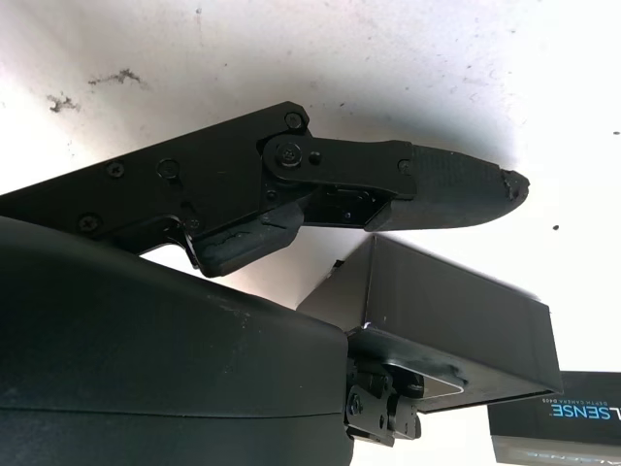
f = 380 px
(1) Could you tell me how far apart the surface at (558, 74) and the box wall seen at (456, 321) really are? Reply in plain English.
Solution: The distance from the surface at (558, 74) to the box wall seen at (456, 321) is 8.3 cm.
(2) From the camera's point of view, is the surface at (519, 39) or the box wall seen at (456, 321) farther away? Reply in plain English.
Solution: Of the box wall seen at (456, 321) and the surface at (519, 39), the one with the larger depth is the box wall seen at (456, 321).
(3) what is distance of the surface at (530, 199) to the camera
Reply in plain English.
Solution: The surface at (530, 199) sits 12.1 cm from the camera.
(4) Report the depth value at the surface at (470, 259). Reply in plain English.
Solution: The range from the camera to the surface at (470, 259) is 14.8 cm.
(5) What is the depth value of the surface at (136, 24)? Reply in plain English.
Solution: By my estimate, the surface at (136, 24) is 10.3 cm from the camera.
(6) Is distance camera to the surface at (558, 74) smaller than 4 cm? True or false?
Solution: False.
